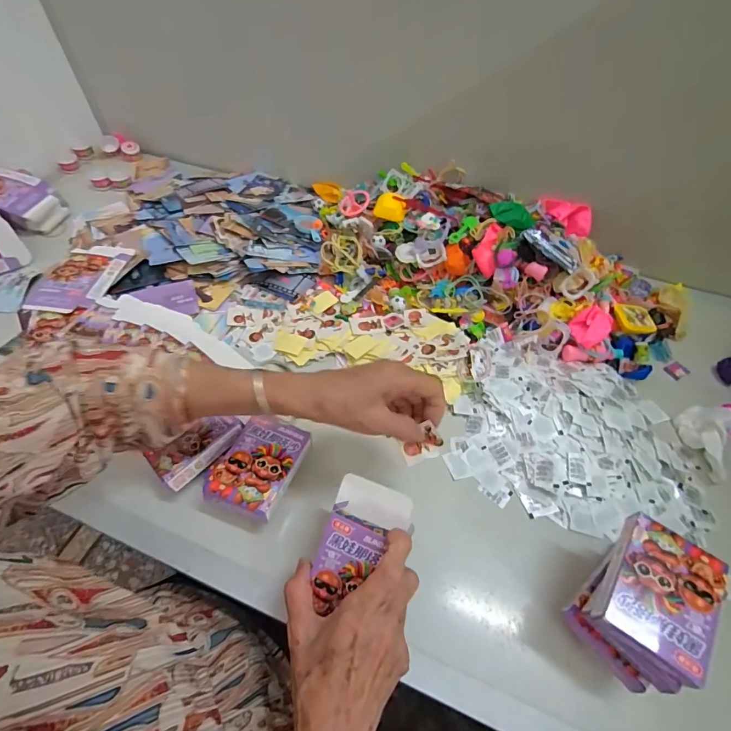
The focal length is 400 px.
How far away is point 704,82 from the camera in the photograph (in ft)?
1.682

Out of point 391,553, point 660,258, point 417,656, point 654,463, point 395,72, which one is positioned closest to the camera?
point 391,553

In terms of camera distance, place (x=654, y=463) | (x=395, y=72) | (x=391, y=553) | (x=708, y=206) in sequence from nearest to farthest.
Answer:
(x=391, y=553) → (x=654, y=463) → (x=395, y=72) → (x=708, y=206)

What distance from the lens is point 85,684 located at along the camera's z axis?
0.696 ft

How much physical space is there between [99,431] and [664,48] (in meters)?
0.736

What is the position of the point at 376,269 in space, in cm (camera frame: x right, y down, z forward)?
(1.6, -13.9, 58.8)

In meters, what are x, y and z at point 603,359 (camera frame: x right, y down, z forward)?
(0.299, -0.007, 0.501)

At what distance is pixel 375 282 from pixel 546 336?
24.6 cm

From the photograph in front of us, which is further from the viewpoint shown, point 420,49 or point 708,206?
point 708,206

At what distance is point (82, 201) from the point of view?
73.1 centimetres

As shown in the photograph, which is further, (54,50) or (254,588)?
(54,50)

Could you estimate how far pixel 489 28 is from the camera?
44.9 cm

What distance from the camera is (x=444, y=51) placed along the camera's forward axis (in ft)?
1.533

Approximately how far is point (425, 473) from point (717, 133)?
0.609 m

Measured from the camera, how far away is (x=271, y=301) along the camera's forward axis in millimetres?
570

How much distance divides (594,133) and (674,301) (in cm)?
27.0

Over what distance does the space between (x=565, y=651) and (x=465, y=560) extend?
0.344ft

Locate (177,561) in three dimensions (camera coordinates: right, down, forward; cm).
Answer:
(-17.6, 18.4, 36.9)

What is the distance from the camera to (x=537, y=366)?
495 mm

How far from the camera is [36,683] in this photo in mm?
193

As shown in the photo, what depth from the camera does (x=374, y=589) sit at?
0.278m

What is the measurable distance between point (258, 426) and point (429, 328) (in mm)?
255

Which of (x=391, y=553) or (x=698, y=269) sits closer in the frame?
(x=391, y=553)
